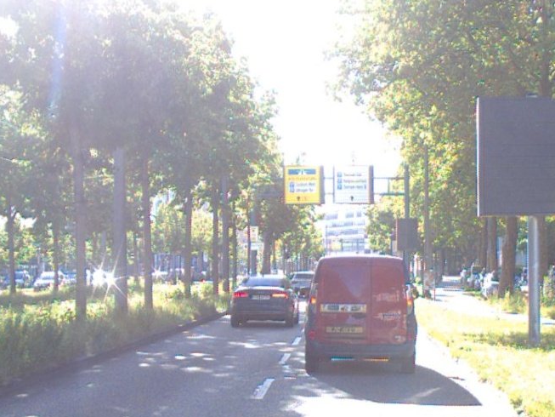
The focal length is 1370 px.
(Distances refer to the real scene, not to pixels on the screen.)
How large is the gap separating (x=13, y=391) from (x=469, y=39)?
29353mm

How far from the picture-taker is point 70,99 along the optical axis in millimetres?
28970

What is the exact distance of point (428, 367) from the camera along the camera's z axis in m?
22.9

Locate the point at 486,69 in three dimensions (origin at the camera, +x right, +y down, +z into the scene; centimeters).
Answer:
(640, -405, 4186)

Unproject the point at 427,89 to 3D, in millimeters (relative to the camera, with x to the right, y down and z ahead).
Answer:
(5338, -4005, 48775)

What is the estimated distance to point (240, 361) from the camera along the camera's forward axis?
24.0 metres

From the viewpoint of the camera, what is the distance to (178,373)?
2097cm

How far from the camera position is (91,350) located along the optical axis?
23.2 meters

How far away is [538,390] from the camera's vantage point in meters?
16.5

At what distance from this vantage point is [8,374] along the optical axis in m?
17.3

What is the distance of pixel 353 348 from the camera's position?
20400 mm

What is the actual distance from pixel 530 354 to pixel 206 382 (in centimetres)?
626

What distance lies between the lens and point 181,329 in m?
34.6

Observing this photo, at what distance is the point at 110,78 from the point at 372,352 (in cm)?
1171

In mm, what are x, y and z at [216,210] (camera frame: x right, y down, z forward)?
(-2610, 97, 59449)

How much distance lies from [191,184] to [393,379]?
30.0 metres
